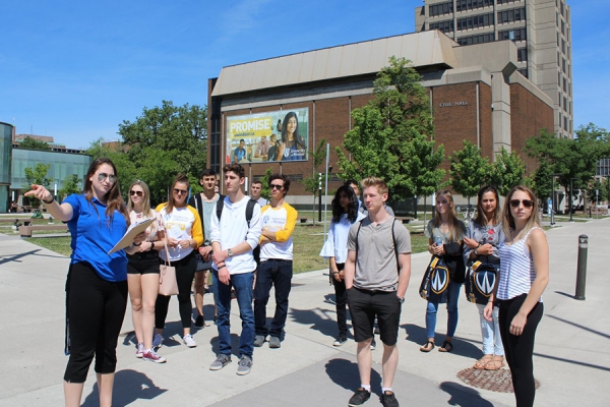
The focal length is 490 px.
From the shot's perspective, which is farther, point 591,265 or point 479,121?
point 479,121

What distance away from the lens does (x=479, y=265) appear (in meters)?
5.30

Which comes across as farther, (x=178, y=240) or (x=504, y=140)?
(x=504, y=140)

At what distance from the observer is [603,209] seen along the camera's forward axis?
6850 centimetres

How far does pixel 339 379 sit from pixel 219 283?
1.59 meters

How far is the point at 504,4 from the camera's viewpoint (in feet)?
246

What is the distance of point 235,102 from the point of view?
6325 centimetres

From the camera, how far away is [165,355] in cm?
537

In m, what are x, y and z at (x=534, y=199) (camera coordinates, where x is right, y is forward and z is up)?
(1.74, 3.69, 0.03)

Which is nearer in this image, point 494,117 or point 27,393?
point 27,393

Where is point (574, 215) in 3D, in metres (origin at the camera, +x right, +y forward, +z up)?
(32.35, 58.12, -1.40)

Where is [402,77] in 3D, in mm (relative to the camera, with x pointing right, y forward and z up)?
(7738, 38656, 10007)

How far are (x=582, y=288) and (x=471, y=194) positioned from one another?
91.0 feet

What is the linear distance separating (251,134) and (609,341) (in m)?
57.4

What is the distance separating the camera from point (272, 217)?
238 inches

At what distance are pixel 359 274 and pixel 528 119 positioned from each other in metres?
58.5

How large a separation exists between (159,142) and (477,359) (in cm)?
7318

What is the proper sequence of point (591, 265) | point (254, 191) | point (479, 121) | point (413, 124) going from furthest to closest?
point (479, 121), point (413, 124), point (591, 265), point (254, 191)

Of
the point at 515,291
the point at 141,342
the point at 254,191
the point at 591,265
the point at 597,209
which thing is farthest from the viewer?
the point at 597,209

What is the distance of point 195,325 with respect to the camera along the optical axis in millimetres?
6742

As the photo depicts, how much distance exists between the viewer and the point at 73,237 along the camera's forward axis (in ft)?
11.7

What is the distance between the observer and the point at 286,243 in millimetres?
5988

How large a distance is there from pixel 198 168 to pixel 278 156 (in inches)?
839
